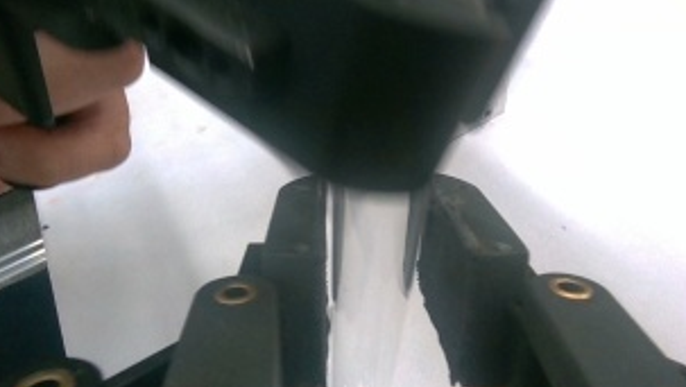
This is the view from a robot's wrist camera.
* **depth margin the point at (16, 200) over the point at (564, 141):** 1003mm
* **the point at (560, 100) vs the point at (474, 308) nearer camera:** The point at (474, 308)
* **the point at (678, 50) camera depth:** 295mm
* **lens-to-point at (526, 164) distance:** 247mm
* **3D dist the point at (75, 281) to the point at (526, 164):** 229mm
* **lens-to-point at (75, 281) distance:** 235mm
